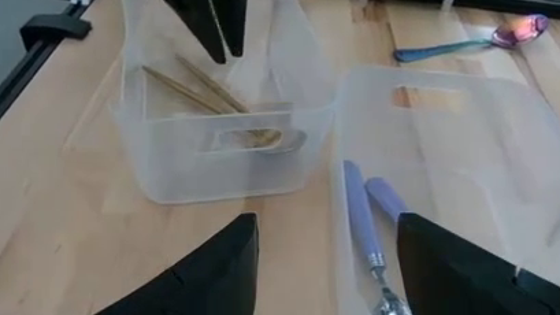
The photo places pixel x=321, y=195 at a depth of 32.4 centimeters.
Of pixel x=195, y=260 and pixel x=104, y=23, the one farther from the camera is pixel x=104, y=23.
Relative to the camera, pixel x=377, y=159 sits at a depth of 35.4 centimeters.
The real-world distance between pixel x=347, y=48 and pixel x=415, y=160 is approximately 16.9 centimeters.
